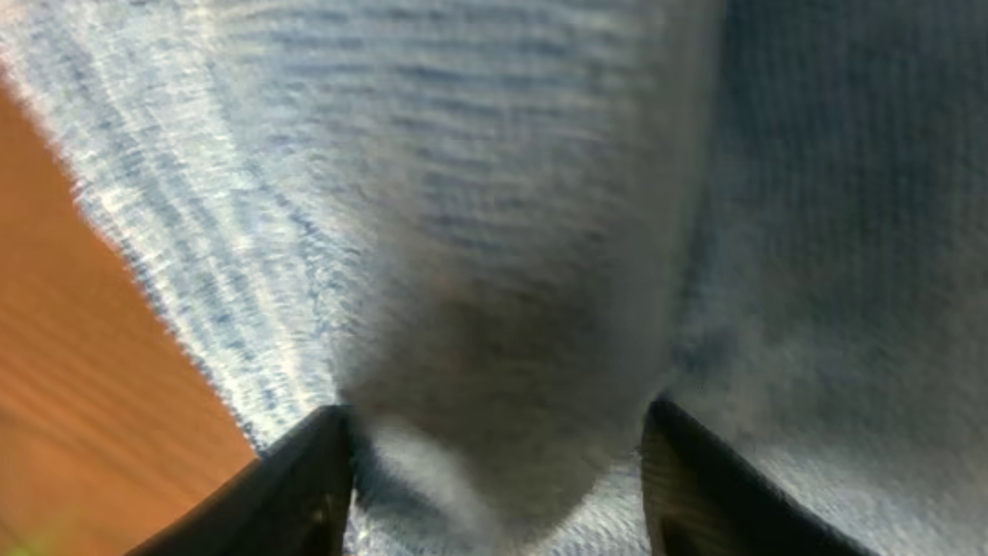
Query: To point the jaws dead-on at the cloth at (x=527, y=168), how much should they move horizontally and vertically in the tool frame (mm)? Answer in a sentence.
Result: To line the gripper up with the cloth at (x=527, y=168) in its own frame, it should move 6 mm to the right and 44 mm up.
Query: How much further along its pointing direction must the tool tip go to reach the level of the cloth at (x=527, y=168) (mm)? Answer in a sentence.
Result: The fingertips would draw even with the cloth at (x=527, y=168) after a forward move of 10 mm.
